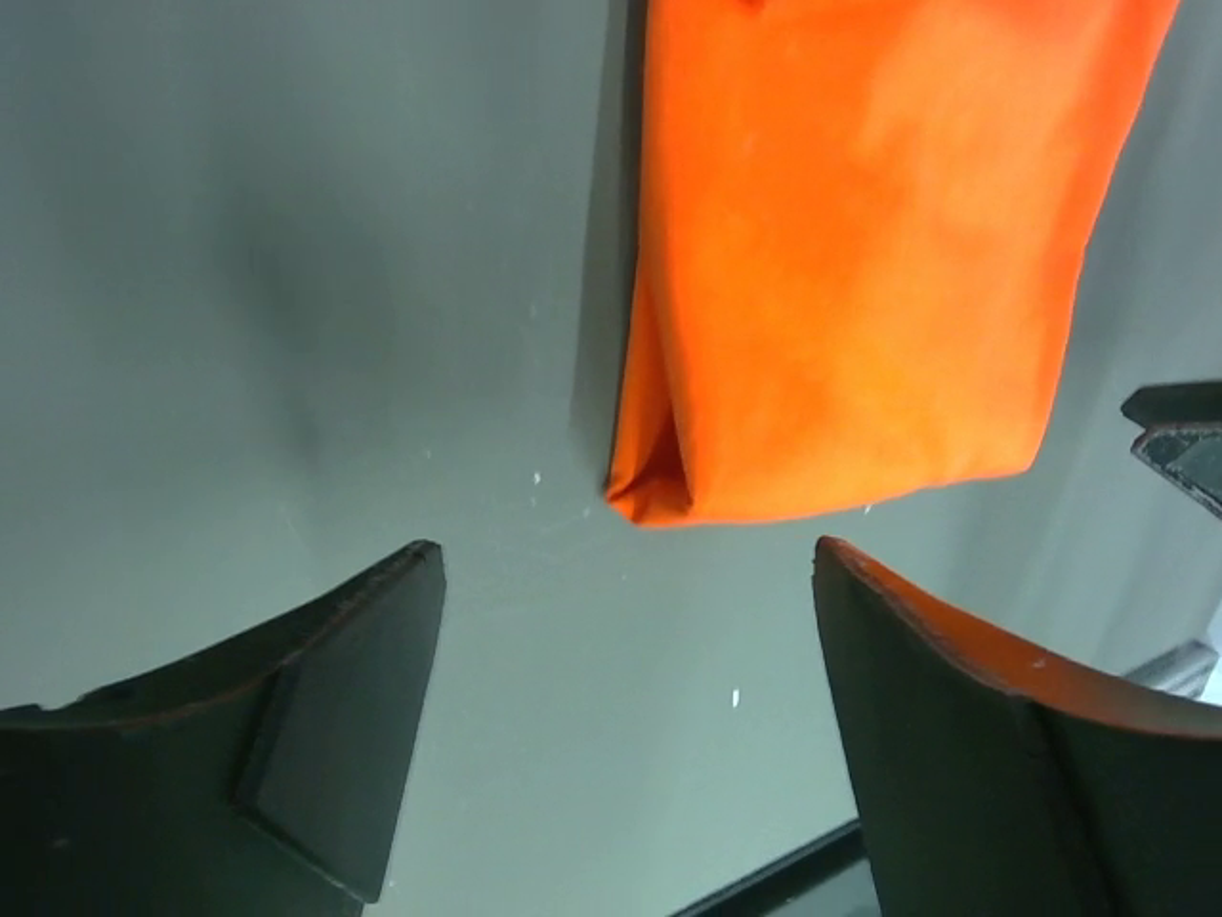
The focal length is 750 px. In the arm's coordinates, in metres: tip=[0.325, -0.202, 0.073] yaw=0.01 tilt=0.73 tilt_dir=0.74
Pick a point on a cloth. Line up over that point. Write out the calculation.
Cloth: at (875, 176)
Going straight down, the gripper lands at: (505, 462)
Error right in the image ≈ 0.104 m
Error up in the image ≈ 0.067 m
Image right, in the arm's axes = (cos(yaw), sin(yaw)) = (cos(0.01), sin(0.01)) = (1.000, 0.010)
Image up, in the arm's axes = (-sin(yaw), cos(yaw)) = (-0.010, 1.000)
Move = error right · image right + error up · image up = 0.104 · (1.000, 0.010) + 0.067 · (-0.010, 1.000) = (0.103, 0.068) m
New position = tip + move = (0.325, -0.202) + (0.103, 0.068) = (0.428, -0.134) m
Distance to move = √(0.103² + 0.068²) = 0.123 m
Already lined up (within 0.02 m)? 0.123 ≥ 0.02, so no
